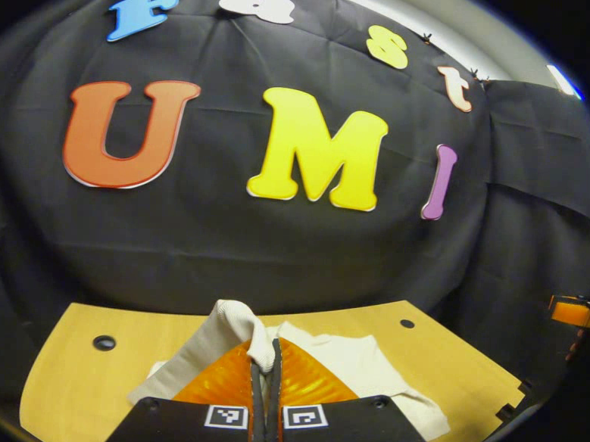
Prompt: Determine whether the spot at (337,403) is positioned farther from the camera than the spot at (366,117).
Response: No

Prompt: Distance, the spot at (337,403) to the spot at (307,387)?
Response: 2.3 centimetres

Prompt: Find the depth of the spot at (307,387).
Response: 8.0 centimetres

